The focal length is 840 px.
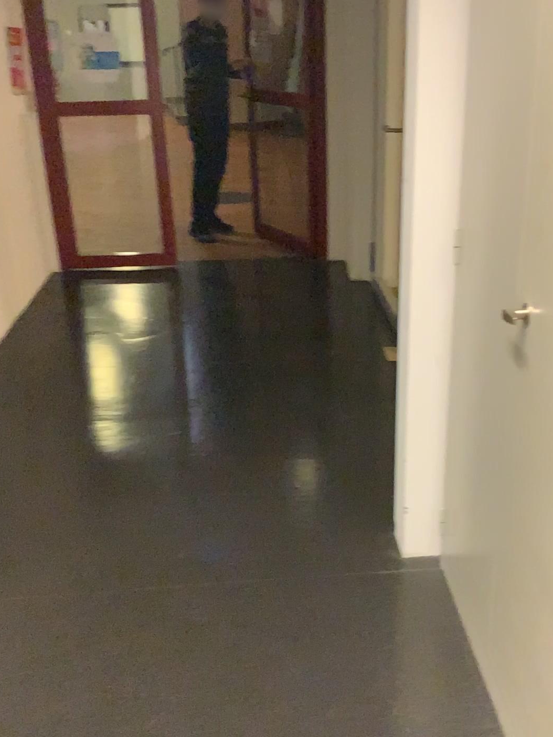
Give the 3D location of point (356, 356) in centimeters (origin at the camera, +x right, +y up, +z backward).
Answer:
(40, 6, -416)

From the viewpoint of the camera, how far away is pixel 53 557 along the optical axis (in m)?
2.56

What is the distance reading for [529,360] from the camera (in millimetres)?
1545

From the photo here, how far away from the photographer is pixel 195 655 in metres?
2.11

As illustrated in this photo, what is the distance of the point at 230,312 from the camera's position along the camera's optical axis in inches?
192

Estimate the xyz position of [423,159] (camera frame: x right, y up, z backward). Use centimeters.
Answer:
(37, 52, -209)

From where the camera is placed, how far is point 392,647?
2.10 m

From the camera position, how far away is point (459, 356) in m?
1.93

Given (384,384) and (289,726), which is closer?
(289,726)

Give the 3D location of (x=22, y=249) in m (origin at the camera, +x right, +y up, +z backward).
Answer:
(-1.50, 0.70, -5.06)

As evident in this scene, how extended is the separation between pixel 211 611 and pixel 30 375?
213 centimetres

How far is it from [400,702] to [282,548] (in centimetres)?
72

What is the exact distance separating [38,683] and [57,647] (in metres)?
0.13

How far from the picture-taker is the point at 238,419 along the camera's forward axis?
138 inches

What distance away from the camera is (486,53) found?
169cm

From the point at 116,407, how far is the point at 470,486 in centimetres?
209

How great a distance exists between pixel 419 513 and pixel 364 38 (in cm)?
325

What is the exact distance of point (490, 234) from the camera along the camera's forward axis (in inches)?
69.4

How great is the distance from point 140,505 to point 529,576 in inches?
62.2
